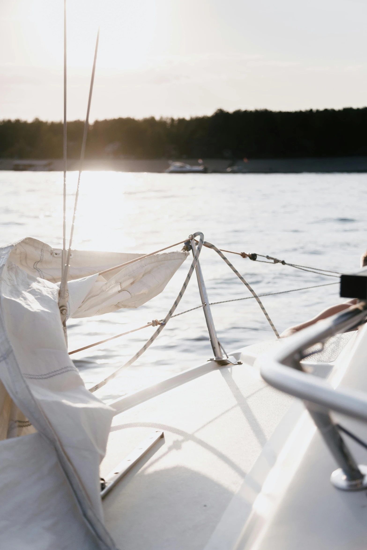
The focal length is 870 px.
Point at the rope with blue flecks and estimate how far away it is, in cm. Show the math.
Location: (164, 320)
Endpoints: (92, 392), (203, 236)
Size in the image = sqrt((203 - 92)^2 + (392 - 236)^2) = 191 px
Real size: about 89.6 cm
Distance from the camera = focal length * real size / size in the image = 870 * 89.6 / 191 = 408.1 cm
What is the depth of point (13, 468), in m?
2.940
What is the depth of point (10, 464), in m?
2.940
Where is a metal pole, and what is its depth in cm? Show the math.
Location: (206, 307)
Endpoints: (191, 235), (218, 360)
Size in the image = sqrt((218 - 191)^2 + (360 - 235)^2) = 128 px
Real size: about 65.2 cm
Distance from the camera = focal length * real size / size in the image = 870 * 65.2 / 128 = 443.2 cm
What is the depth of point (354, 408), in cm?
213.5
